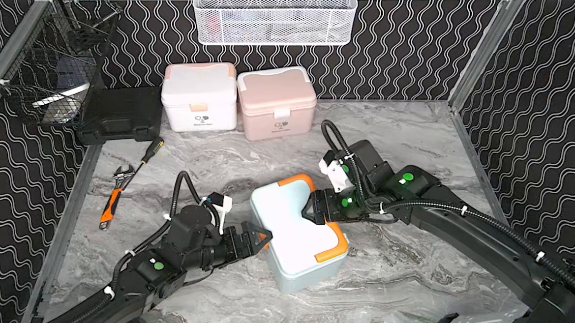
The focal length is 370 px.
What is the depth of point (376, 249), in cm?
91.4
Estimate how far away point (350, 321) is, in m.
0.810
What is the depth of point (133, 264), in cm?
59.6
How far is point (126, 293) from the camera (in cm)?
54.2
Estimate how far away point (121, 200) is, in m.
1.000
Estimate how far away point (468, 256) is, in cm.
57.3
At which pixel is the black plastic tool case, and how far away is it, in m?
(118, 112), 1.197 m
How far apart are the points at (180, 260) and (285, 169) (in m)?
0.503
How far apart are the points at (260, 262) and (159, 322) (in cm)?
25.9
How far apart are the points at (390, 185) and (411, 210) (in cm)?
4.9
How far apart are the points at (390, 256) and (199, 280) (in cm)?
48.5
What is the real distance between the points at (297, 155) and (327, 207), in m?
0.407
